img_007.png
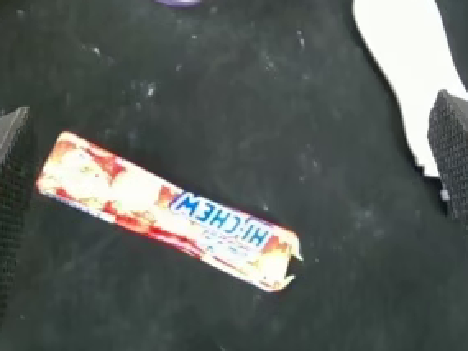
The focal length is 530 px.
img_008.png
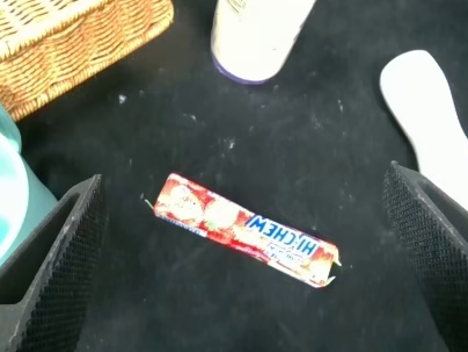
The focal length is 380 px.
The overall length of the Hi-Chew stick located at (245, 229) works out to 4.9 inches.
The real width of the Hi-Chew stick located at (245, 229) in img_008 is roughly 1.0 inches.
